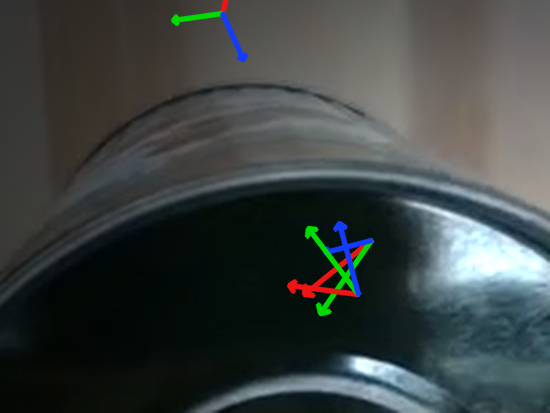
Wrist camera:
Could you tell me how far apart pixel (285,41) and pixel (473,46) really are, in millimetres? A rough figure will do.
45
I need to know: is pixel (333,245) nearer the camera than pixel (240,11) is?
yep
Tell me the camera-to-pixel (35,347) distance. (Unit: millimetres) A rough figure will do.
67
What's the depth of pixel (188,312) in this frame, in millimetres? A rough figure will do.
68
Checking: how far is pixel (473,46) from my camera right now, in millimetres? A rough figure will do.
216
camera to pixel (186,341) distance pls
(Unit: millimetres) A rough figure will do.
68
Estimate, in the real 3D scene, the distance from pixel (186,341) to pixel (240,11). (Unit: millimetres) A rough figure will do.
157
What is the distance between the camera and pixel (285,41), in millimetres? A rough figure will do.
216
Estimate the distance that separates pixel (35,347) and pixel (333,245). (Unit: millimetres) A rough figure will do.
25
